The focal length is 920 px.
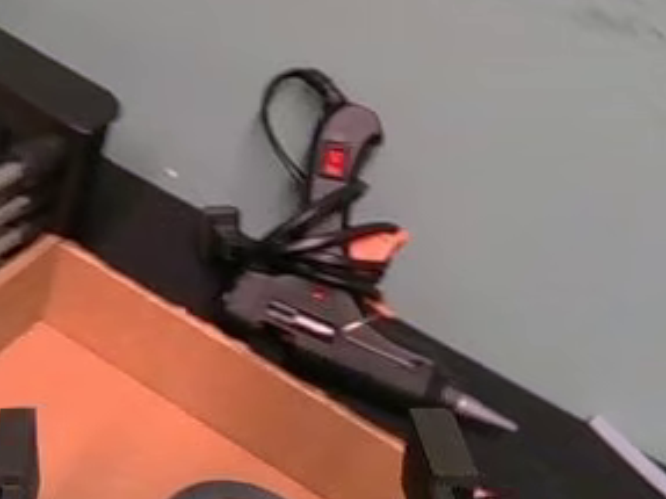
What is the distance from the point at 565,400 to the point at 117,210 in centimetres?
21.5

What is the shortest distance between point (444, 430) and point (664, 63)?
8.24 inches

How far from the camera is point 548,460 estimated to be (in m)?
0.394

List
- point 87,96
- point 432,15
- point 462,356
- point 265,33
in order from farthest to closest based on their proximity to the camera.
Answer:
point 462,356 > point 265,33 > point 432,15 > point 87,96

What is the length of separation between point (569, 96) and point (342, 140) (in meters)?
0.087

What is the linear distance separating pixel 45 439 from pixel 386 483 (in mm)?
116

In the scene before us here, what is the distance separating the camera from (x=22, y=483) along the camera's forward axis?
0.160 metres

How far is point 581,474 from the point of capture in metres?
0.393

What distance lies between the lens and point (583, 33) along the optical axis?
343 millimetres

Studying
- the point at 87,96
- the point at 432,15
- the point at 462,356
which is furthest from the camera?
the point at 462,356

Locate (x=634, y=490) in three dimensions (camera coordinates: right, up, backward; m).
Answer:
(0.118, -0.095, -0.396)

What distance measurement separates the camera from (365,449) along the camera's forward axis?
319mm

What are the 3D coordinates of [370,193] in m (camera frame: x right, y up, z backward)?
(0.015, 0.025, -0.404)

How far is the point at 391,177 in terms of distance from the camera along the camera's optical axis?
397 millimetres

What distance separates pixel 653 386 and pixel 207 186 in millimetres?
209

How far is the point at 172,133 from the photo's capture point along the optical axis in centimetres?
43.1

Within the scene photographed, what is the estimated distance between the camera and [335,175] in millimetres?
369

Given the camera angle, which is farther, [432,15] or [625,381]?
[625,381]

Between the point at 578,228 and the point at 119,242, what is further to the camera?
the point at 119,242

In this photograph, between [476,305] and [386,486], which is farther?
[476,305]

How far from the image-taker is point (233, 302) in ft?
1.202

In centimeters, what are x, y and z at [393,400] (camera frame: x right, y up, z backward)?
(2.2, -5.9, -37.5)

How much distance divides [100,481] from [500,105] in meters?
0.204
